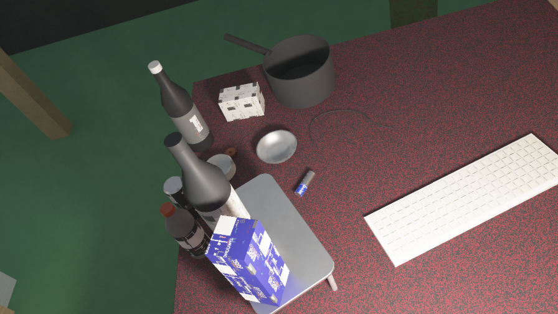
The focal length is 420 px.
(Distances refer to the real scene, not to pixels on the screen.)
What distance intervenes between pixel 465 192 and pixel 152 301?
136.8 centimetres

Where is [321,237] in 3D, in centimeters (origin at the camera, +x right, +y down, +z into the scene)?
(9.7, 18.2, 95.3)

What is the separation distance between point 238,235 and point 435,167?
1.868ft

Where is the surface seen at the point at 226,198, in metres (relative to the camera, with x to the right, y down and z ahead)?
(-0.091, 0.071, 0.721)

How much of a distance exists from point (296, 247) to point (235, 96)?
1.830ft

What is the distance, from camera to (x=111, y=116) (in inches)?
103.79

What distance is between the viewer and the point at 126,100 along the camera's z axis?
270.0 centimetres

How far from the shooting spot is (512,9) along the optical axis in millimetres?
1250

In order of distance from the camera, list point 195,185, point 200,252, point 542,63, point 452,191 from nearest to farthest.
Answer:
point 195,185 < point 452,191 < point 200,252 < point 542,63

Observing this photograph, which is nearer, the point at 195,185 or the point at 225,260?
the point at 225,260

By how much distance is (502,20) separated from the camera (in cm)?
123.1

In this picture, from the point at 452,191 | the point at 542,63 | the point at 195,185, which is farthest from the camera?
the point at 542,63

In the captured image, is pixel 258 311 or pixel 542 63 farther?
pixel 542 63

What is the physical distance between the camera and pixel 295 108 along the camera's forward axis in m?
1.232

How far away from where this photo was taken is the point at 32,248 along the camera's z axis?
6.966 feet

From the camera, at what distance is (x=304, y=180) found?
40.83 inches

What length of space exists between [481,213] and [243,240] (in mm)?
539

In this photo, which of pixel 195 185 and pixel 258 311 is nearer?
pixel 195 185

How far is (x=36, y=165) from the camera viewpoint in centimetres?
253.2

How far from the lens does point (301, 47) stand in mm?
1286

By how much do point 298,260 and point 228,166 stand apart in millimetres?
409

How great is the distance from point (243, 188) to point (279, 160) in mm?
220

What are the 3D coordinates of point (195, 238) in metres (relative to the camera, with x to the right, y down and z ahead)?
(-0.189, 0.183, 0.943)
